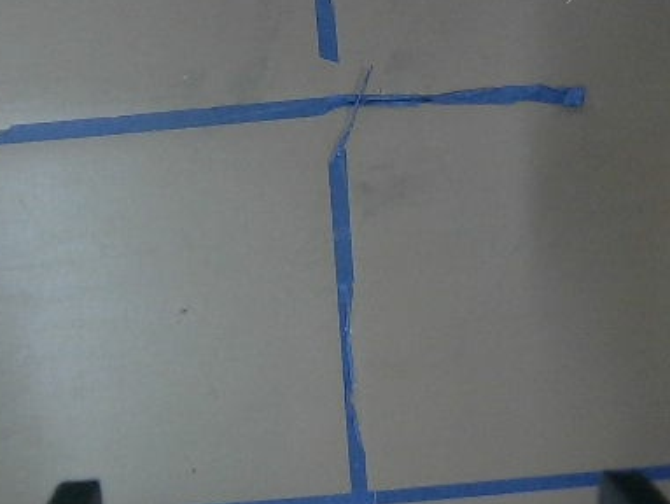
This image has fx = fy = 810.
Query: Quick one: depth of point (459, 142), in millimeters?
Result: Point (459, 142) sits about 445 millimeters away.
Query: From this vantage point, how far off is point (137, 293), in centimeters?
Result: It's about 45.5 centimeters away.
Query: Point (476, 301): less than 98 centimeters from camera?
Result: yes
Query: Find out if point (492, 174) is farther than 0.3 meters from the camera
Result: yes
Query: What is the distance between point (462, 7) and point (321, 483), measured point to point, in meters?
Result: That's roughly 0.286 meters.
